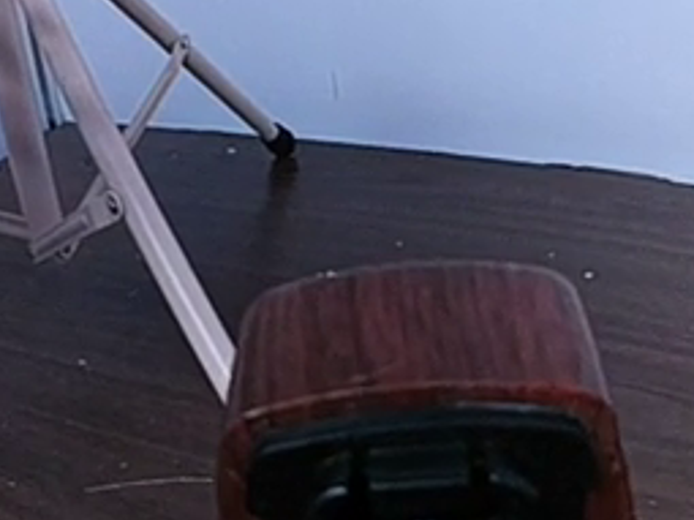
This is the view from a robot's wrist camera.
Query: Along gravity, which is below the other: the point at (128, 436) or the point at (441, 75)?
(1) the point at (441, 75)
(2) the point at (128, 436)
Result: (2) the point at (128, 436)
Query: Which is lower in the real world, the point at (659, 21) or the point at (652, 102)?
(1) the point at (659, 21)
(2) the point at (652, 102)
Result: (2) the point at (652, 102)
